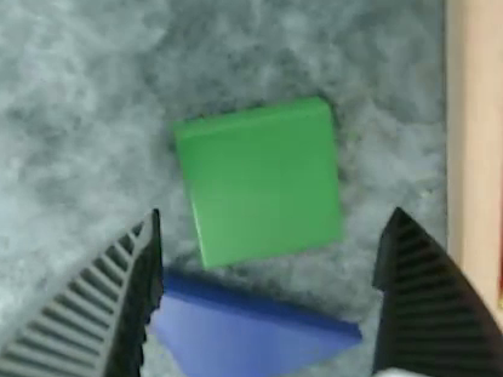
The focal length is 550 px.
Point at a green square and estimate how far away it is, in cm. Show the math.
Pixel: (258, 166)
Endpoints: (190, 196), (336, 168)
Size in the image = sqrt((336 - 190)^2 + (196 - 168)^2) = 149 px
True size: about 3.5 cm
Distance = focal length * true size / size in the image = 550 * 3.5 / 149 = 12.9 cm
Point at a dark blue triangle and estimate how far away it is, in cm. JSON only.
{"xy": [234, 341], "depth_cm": 14.4}
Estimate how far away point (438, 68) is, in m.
0.129
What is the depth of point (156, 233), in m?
0.119
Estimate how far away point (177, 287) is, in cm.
14.0
